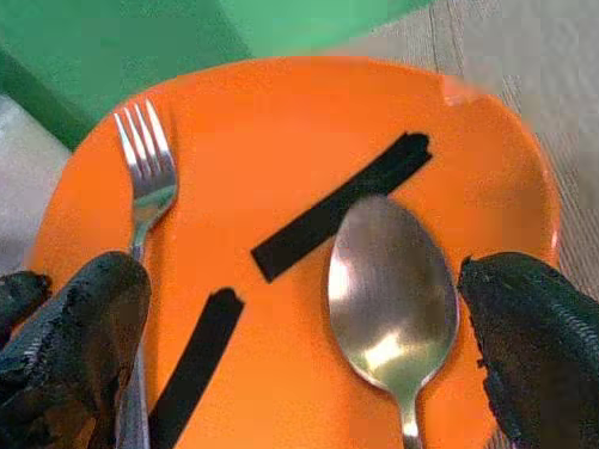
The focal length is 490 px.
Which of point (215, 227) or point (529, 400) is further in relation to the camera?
point (215, 227)

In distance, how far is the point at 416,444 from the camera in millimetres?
138

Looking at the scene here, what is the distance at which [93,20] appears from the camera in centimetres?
31.9

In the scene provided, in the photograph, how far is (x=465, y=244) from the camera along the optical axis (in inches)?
6.10

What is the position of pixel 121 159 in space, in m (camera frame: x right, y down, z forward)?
(-0.083, -0.030, 0.221)

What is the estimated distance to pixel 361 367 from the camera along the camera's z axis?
6.14 inches

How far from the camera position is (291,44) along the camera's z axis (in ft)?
1.05

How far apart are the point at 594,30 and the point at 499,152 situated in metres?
0.10

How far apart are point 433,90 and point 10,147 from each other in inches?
11.55

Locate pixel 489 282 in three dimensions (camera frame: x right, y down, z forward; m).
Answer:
(0.035, 0.011, 0.090)

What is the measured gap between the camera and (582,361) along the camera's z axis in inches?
2.64

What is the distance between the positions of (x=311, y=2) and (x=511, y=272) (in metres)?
0.26

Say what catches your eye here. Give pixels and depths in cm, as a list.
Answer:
- spoon (391, 301): 16.3 cm

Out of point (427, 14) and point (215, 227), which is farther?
point (427, 14)

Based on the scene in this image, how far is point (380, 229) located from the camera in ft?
0.58

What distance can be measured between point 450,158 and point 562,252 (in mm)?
52

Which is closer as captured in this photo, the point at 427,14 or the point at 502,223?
the point at 502,223

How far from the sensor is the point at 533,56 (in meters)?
0.24
